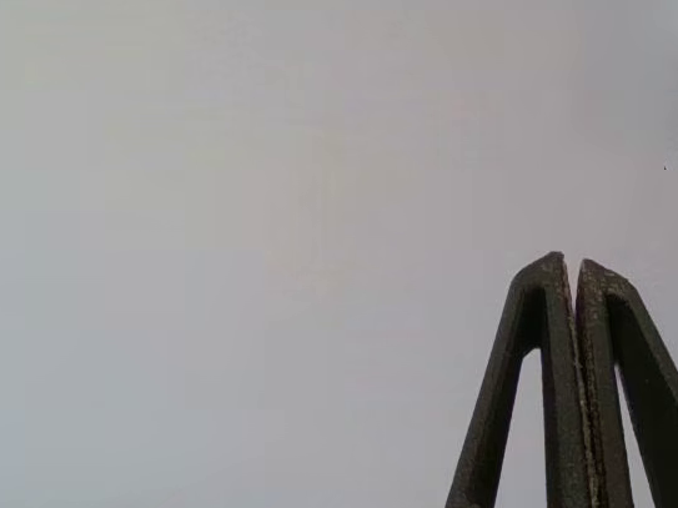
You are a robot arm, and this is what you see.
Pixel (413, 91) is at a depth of 30cm.
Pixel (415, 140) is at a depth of 31cm.
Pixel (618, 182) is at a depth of 30cm.
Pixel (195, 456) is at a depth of 45cm.
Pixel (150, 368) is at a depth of 41cm.
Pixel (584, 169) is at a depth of 30cm.
